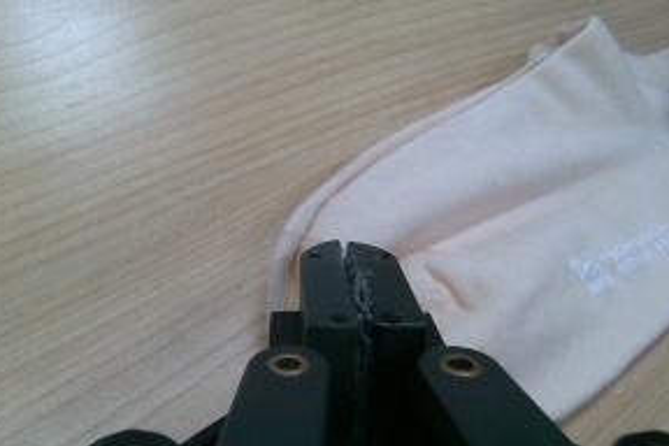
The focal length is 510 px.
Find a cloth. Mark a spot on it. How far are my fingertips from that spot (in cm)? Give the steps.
Where the fingertips would meet: pixel (335, 312), depth ≈ 11.4 cm
Cloth: pixel (565, 214), depth ≈ 14.0 cm
Ahead = object depth - fingertip depth = 14.0 - 11.4 = 2.6 cm
Right of the fingertips ≈ 6.6 cm
Down from the fingertips ≈ -2.5 cm
Straight-line distance = √(ahead² + right² + down²) = √(2.6² + 6.6² + (-2.5)²) = 7.5 cm
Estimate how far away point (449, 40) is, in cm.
18.7
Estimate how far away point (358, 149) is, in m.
0.15
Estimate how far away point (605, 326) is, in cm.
11.7
